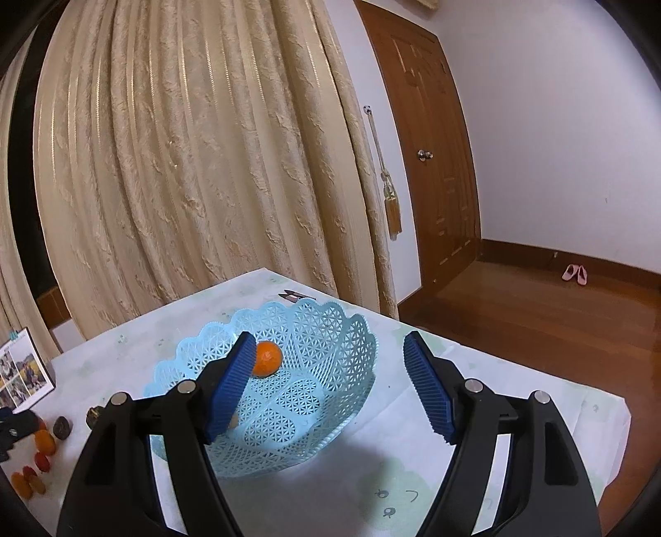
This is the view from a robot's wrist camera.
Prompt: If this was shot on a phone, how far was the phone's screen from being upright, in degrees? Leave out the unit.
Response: 20

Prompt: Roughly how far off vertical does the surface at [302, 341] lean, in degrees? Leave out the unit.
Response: 46

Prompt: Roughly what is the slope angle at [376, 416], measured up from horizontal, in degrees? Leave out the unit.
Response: 0

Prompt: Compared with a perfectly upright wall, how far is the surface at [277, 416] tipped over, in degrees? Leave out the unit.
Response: 89

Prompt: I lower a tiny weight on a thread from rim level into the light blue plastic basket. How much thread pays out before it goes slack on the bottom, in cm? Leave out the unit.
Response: 5.2

